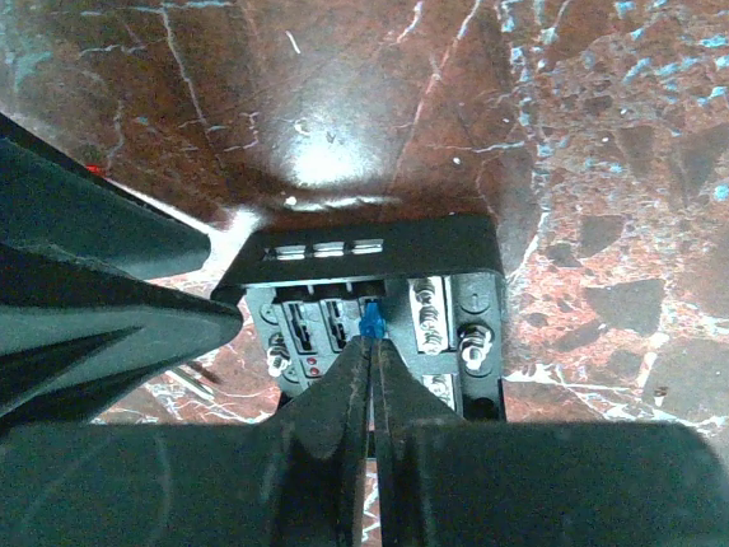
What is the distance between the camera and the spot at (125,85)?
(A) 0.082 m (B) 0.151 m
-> (B) 0.151 m
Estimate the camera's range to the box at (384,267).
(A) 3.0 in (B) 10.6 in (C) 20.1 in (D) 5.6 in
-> (D) 5.6 in
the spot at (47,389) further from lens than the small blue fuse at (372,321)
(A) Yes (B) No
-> (B) No
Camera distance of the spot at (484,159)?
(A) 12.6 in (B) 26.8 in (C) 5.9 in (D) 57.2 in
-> (C) 5.9 in
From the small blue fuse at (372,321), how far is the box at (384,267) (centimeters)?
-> 1.9 cm
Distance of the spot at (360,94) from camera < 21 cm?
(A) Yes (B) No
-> (A) Yes
